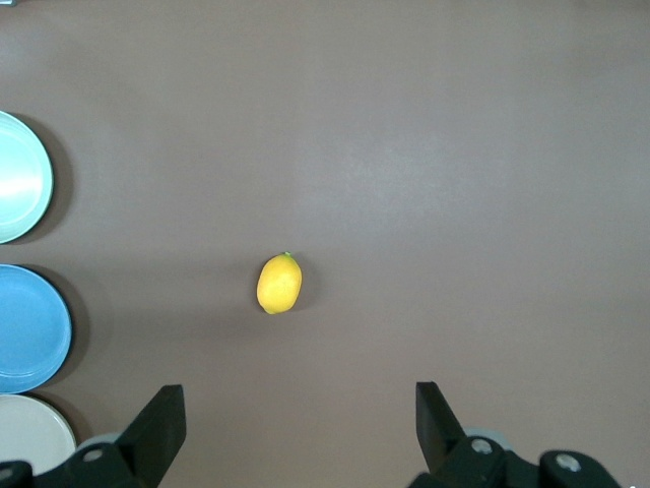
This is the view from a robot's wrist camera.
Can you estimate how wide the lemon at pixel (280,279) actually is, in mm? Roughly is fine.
61 mm
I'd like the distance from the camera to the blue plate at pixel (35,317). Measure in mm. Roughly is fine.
597 mm
